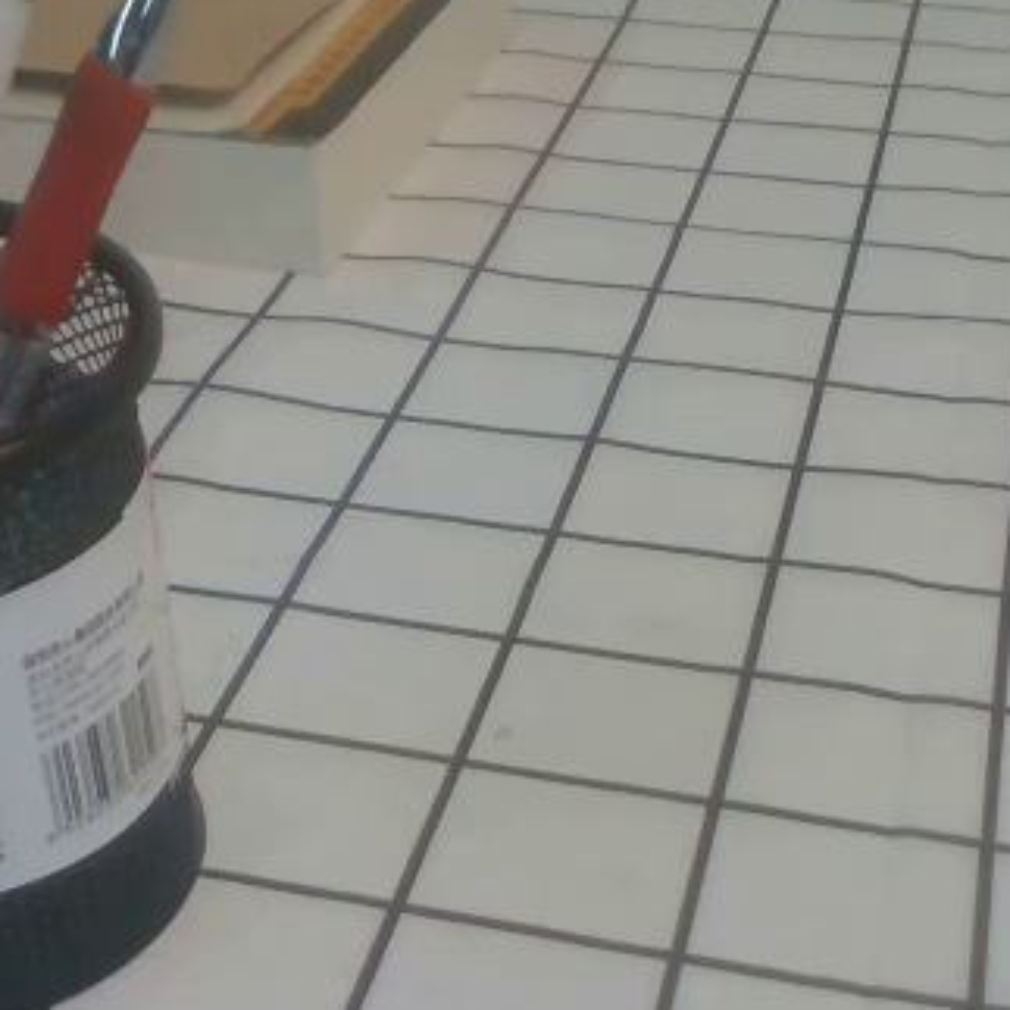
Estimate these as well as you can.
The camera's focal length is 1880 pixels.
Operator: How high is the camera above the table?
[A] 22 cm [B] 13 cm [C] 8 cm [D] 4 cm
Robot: A
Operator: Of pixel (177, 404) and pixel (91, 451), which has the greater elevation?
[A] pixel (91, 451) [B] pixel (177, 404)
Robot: A
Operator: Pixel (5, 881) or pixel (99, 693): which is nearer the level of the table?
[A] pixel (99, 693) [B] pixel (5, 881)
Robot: B
